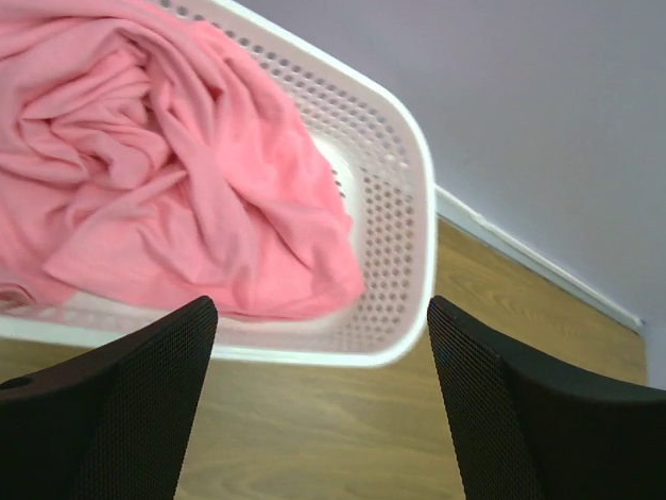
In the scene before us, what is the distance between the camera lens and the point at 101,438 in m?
0.079

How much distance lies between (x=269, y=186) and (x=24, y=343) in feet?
0.679

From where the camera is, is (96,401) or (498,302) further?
(498,302)

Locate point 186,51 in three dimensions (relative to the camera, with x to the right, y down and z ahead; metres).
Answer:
(-0.095, -0.129, 0.270)

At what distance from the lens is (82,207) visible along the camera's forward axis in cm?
25.5

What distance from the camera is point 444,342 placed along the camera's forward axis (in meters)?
0.128

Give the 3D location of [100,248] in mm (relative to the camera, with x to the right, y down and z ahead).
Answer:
(-148, -1, 263)

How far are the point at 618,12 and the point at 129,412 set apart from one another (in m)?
0.372

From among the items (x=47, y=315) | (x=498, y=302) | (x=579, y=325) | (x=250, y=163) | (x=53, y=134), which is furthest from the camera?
(x=579, y=325)

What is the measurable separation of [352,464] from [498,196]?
0.363 metres

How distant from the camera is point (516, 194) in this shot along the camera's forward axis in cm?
51.7

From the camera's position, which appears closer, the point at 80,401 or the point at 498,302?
the point at 80,401

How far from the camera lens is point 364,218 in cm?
42.4

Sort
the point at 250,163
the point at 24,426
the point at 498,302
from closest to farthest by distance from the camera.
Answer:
the point at 24,426 < the point at 250,163 < the point at 498,302

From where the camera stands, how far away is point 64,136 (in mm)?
251

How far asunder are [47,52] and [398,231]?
28.6 centimetres

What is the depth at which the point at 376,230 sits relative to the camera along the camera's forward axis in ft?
1.345

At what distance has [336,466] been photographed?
372 millimetres

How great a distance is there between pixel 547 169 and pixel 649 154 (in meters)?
0.092

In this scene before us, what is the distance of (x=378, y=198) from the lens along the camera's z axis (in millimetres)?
421

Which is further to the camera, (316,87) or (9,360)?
(316,87)

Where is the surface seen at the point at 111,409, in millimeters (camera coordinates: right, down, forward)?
(-44, 32, 82)

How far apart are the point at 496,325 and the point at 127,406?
0.531 meters
